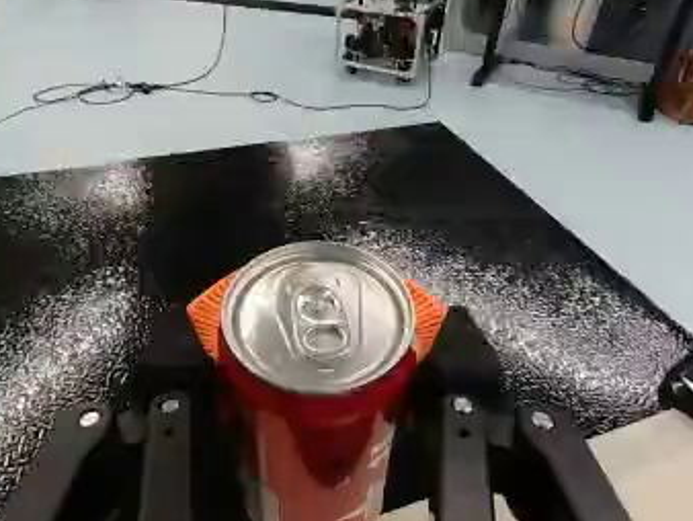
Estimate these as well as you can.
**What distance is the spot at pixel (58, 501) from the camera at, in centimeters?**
10 centimeters

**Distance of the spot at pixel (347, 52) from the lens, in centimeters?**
287 centimeters

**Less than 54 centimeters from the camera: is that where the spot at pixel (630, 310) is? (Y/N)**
Y

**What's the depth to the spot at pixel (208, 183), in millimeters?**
415 millimeters

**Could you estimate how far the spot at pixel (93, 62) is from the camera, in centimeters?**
276 centimeters

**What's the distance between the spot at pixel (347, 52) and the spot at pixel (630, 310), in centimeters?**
285 centimeters

